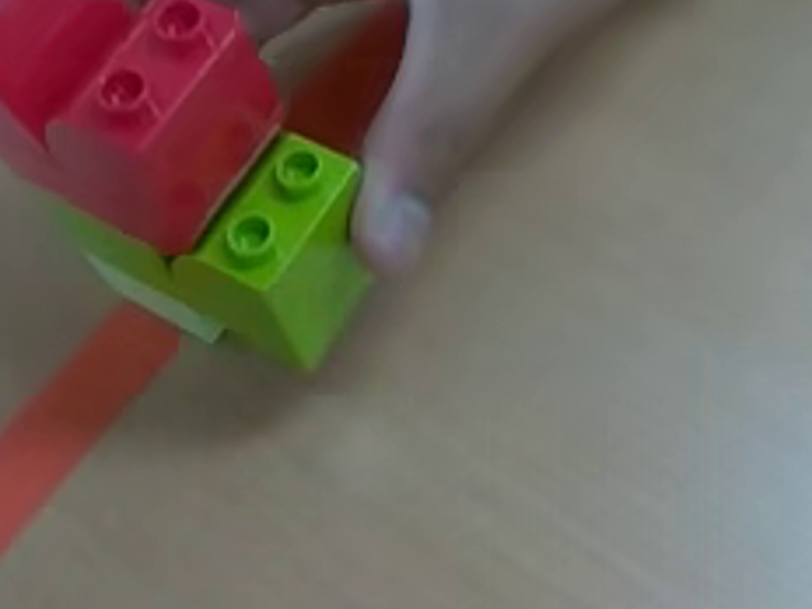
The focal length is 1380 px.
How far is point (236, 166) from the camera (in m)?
0.262
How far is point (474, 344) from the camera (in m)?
0.314
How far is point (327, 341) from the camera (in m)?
0.292
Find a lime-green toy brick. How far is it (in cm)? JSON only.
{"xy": [274, 271], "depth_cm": 25.8}
